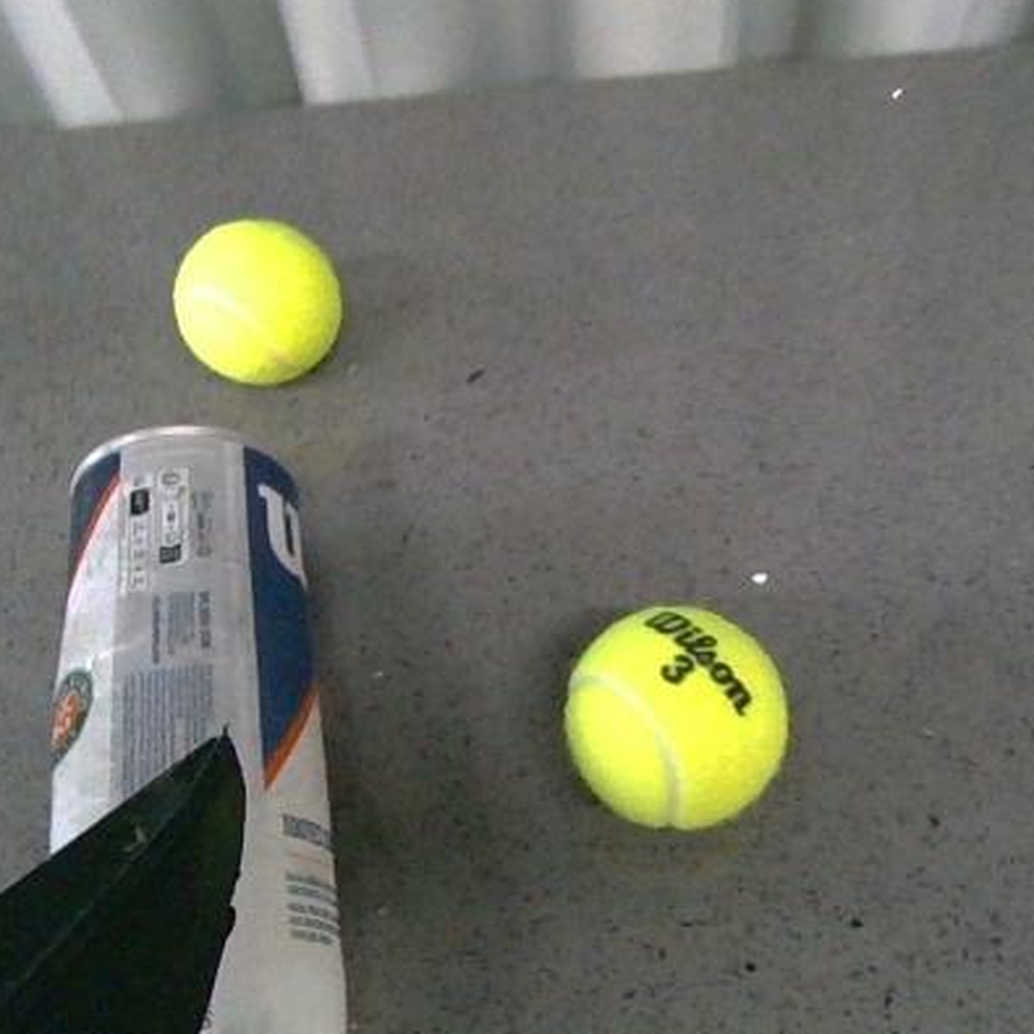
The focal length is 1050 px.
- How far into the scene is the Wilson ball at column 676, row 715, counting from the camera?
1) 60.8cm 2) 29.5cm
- 2
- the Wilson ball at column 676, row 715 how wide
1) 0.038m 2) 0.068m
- 2
